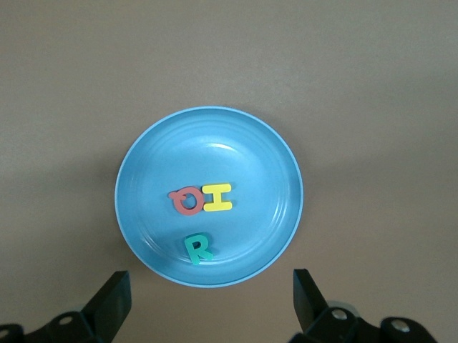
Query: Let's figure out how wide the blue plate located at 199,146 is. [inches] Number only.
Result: 7.8
